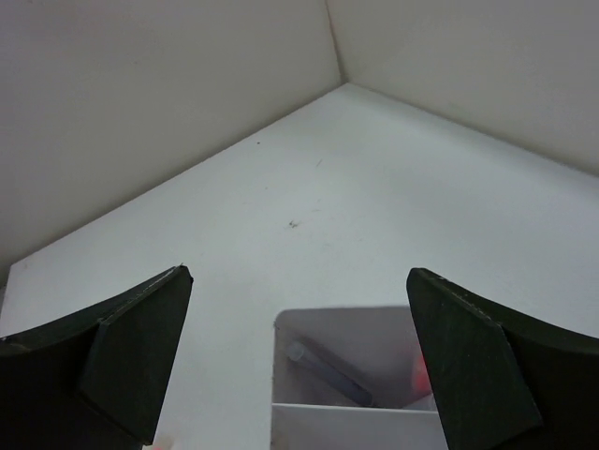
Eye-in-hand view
Relative to the camera, the bluish pen at (x=328, y=370) sits at a depth of 23.6 centimeters.
In the comparison between point (x=431, y=416) and point (x=363, y=240), the closer to the camera is point (x=431, y=416).
Between point (x=531, y=382) and the bluish pen at (x=328, y=370), the distance is 18.0 centimeters.
Checking point (x=520, y=258) against point (x=531, y=382), the farther from the camera turns out to be point (x=520, y=258).
The direct distance between point (x=545, y=142) and point (x=363, y=240) works out to 24.9 centimeters.
